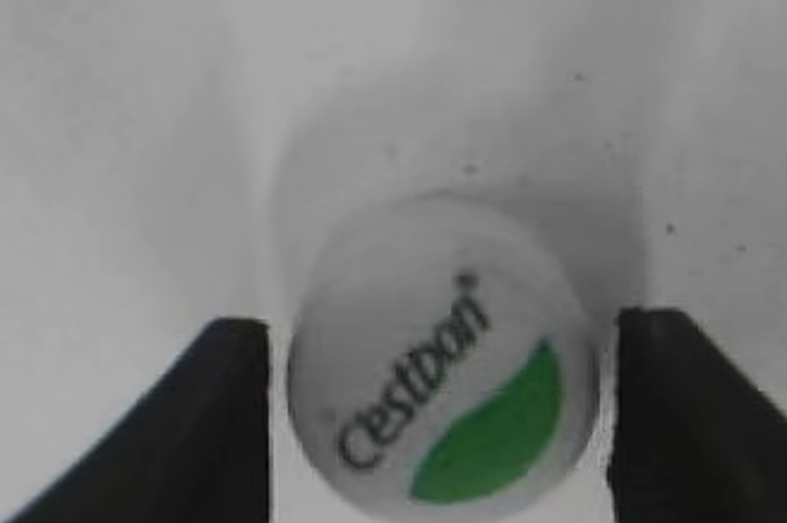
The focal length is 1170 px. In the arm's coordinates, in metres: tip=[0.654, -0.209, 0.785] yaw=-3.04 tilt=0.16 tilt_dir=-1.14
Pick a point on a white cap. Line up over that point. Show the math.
White cap: at (445, 397)
Going straight down, the gripper lands at: (445, 402)
Error right in the image ≈ 0.001 m
Error up in the image ≈ 0.006 m
Image right, in the arm's axes = (cos(yaw), sin(yaw)) = (cos(-3.04), sin(-3.04)) = (-0.995, -0.101)
Image up, in the arm's axes = (-sin(yaw), cos(yaw)) = (0.101, -0.995)
Move = error right * image right + error up * image up = 0.001 * (-0.995, -0.101) + 0.006 * (0.101, -0.995) = (0.000, -0.006) m
Goal = tip + move = (0.654, -0.209) + (0.000, -0.006) = (0.654, -0.215) m
Length of the move = sqrt(0.000^2 + (-0.006)^2) = 0.006 m
Already lined up (within 0.02 m)? 0.006 < 0.02, so yes
